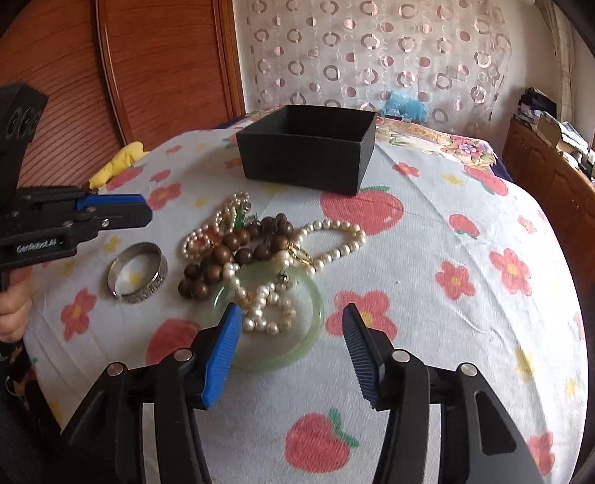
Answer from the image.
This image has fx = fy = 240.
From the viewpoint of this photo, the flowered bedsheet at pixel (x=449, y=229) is 19 cm away.
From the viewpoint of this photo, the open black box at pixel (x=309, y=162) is 22 cm away.
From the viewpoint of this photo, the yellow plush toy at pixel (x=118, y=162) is 51 cm away.
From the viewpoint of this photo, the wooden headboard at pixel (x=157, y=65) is 68 cm away.
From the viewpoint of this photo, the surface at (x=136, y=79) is 62 cm away.
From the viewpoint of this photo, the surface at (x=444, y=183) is 25 cm away.
